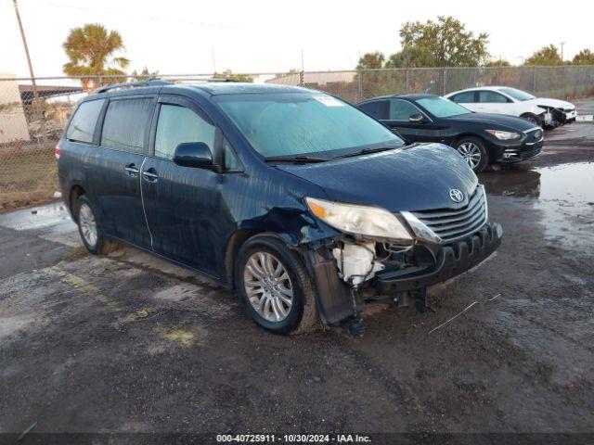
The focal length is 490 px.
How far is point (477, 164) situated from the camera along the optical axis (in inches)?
359

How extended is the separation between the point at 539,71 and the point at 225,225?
1108 inches

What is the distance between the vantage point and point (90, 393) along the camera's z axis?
3.04 meters

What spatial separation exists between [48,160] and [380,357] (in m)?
12.9

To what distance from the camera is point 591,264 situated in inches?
179

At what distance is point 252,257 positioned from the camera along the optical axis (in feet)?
11.6

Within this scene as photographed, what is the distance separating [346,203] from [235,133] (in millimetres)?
1113

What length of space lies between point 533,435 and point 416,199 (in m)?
1.50

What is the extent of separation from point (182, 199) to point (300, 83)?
13228 mm

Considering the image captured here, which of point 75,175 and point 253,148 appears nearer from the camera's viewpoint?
point 253,148

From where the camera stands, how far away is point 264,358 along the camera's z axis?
3.30m

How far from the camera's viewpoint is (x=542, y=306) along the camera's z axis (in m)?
3.81

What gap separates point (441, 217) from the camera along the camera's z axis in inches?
130

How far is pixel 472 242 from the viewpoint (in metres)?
3.37

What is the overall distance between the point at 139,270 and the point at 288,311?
2.45m

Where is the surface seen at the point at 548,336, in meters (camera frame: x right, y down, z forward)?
(1.73, 0.79, 3.37)

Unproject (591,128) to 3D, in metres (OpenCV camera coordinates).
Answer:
(9.42, -3.01, 15.59)

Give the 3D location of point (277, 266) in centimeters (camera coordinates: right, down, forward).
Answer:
(-14, 31, 341)

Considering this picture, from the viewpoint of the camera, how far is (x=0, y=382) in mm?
3236

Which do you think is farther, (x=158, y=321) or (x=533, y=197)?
(x=533, y=197)

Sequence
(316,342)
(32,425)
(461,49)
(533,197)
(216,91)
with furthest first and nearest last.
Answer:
(461,49)
(533,197)
(216,91)
(316,342)
(32,425)

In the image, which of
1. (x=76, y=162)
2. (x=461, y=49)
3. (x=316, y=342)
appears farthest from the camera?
(x=461, y=49)

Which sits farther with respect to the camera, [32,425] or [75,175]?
[75,175]
